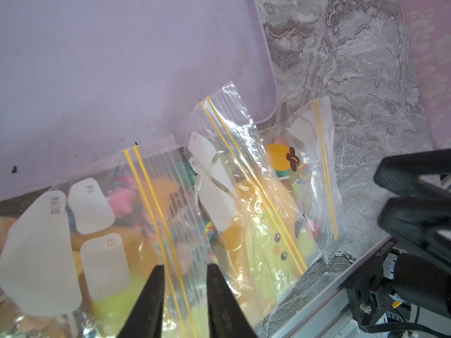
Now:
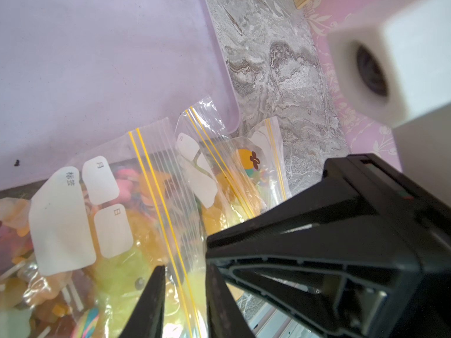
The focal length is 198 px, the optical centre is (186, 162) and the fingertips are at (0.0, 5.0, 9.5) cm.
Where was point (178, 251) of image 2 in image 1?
[180, 282]
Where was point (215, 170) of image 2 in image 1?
[236, 176]
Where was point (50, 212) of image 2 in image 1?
[28, 248]
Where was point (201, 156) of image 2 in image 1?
[217, 163]
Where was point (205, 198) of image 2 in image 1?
[219, 222]
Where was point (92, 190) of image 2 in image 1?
[80, 218]
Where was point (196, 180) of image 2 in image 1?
[209, 195]
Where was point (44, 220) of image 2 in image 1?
[21, 258]
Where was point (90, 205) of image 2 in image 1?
[77, 236]
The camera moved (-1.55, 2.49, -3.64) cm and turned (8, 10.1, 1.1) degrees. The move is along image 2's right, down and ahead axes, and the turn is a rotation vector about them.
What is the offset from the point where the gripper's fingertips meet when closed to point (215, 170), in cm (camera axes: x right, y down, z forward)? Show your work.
Same point in image 1: (236, 176)
Lens distortion: small
Corrected for the turn = (236, 176) rotated by (-8, -10.1, -1.1) degrees = (201, 203)
Shift in y = 203 - 170 = 33 px
Pixels from centre = 203 - 162 = 41 px
Depth = (focal length * move down - pixels from centre * move ahead) / shift = (198 * 2.49 - 41 * (-3.64)) / 33 = (493.02 - (-149.24)) / 33 = 642.26 / 33 = 19.5 cm
Right of the camera = (x - centre x) * depth / focal length = (215 - 186) * 19.5 / 198 = 2.9 cm
Down from the camera = (y - centre y) * depth / focal length = (170 - 162) * 19.5 / 198 = 0.8 cm
Offset = (right, down, depth) - fingertips = (2.9, 0.8, 19.5) - (0.0, 5.0, 9.5) = (2.9, -4.2, 10.0) cm
Between the fingers? no
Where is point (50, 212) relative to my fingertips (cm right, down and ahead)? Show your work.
Same point in image 1: (28, 248)
Lens distortion: small
Corrected for the turn = (28, 248) rotated by (-8, -10.1, -1.1) degrees = (-56, 309)
Shift in x = -56 - 50 = -106 px
Pixels from centre = -56 - 186 = -242 px
Depth = (focal length * move right - pixels from centre * move ahead) / shift = (198 * (-1.55) - (-242) * (-3.64)) / (-106) = (-306.9 - 880.88) / (-106) = -1187.78 / (-106) = 11.2 cm
Right of the camera = (x - centre x) * depth / focal length = (50 - 186) * 11.2 / 198 = -7.7 cm
Down from the camera = (y - centre y) * depth / focal length = (212 - 162) * 11.2 / 198 = 2.8 cm
Offset = (right, down, depth) - fingertips = (-7.7, 2.8, 11.2) - (0.0, 5.0, 9.5) = (-7.7, -2.2, 1.7) cm
Between the fingers? no
